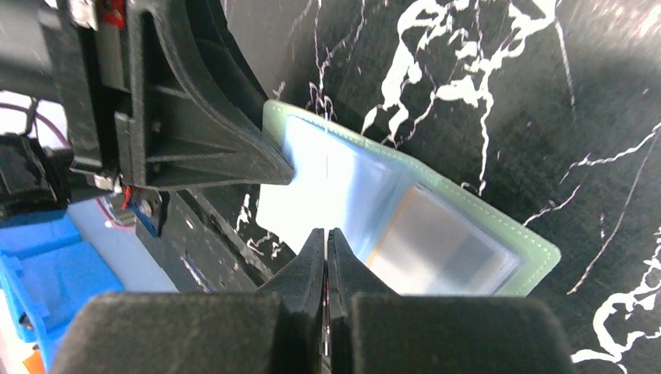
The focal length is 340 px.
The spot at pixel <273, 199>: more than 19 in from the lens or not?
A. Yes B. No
B. No

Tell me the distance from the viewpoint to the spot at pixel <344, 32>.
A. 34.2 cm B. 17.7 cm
B. 17.7 cm

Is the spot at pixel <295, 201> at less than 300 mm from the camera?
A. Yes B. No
A. Yes

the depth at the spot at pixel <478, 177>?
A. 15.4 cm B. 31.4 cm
A. 15.4 cm

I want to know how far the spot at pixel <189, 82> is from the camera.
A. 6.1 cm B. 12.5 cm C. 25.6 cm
B. 12.5 cm

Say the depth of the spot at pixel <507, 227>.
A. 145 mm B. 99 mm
A. 145 mm

